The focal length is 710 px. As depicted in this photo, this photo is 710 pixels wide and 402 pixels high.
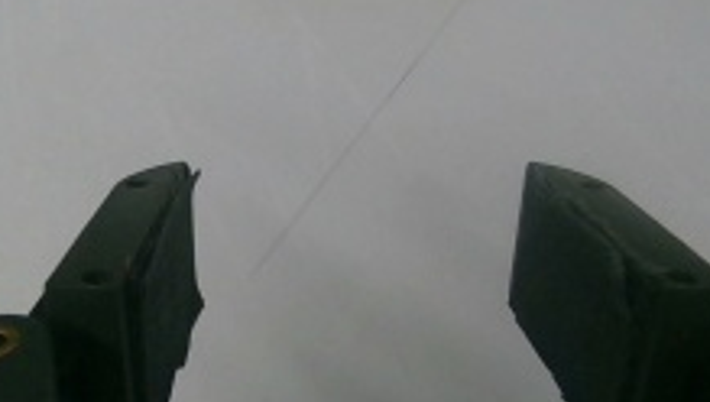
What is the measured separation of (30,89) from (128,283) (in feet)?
0.520

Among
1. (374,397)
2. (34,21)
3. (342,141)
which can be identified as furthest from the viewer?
(34,21)

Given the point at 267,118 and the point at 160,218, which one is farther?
the point at 267,118

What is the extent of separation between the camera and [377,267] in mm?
164

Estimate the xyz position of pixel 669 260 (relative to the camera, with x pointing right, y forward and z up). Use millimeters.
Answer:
(33, 78, -6)

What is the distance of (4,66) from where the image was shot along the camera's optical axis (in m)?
0.213

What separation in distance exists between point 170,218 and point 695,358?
6.1cm

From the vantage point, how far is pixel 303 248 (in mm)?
168

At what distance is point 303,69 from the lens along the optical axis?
0.199 m

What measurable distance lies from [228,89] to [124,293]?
0.439 ft

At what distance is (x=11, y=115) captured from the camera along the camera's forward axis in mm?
201

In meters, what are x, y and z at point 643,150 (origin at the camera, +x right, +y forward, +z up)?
(0.068, 0.174, 0.012)

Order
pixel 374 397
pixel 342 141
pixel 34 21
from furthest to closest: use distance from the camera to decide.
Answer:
pixel 34 21 → pixel 342 141 → pixel 374 397

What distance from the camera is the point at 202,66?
0.668ft

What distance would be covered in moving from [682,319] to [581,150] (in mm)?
107

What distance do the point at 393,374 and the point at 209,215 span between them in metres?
0.061

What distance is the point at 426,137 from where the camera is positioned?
0.597 feet

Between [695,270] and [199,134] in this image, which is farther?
[199,134]

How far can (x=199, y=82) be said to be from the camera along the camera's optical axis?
0.200m

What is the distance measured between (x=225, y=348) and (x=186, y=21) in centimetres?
10.8

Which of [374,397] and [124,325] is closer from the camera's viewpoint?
[124,325]

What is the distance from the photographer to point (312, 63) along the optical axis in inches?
7.87

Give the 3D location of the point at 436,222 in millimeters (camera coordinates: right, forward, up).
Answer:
(19, 169, -5)
